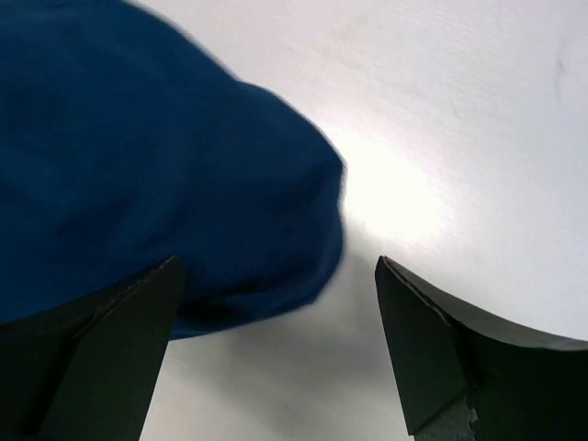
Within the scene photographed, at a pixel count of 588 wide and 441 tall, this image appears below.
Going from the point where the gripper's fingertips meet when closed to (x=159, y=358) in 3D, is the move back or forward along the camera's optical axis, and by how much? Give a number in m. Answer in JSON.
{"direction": "back", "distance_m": 0.024}

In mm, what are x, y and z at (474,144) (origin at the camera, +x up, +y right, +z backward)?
(45, 100, -199)

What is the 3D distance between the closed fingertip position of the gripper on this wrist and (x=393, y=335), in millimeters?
52

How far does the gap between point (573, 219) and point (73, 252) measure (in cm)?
27.9

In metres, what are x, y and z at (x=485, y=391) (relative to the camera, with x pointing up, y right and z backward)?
(-0.031, 0.035, -0.066)

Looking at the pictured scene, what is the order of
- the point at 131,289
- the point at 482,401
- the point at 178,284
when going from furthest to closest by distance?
the point at 178,284, the point at 131,289, the point at 482,401

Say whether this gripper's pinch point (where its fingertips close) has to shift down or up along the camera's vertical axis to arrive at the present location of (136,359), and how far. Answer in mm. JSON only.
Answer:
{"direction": "down", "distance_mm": 23}

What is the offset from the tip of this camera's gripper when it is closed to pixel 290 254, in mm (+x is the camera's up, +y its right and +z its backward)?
(1, 4, -50)

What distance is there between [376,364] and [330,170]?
11.3 centimetres

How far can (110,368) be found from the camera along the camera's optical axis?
9.2cm

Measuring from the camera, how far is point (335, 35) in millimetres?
207

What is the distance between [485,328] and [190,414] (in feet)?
0.641

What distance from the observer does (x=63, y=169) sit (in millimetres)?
204

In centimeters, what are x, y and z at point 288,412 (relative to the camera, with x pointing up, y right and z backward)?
(-10.8, -0.3, -20.9)

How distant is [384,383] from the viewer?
0.665 feet

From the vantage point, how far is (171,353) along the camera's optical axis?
0.710ft

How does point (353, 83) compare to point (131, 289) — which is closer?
point (131, 289)

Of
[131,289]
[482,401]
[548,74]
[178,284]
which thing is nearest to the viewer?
[482,401]

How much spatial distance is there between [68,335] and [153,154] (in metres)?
0.146

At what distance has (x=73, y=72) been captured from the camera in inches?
8.08

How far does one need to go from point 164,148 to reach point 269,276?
9.3 cm

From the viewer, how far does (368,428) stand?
204 millimetres

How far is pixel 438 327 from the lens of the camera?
0.087 m

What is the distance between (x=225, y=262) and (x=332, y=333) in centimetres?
7.3

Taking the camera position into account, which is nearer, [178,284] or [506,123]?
[178,284]

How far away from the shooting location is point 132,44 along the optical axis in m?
0.208

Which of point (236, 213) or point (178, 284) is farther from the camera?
point (236, 213)
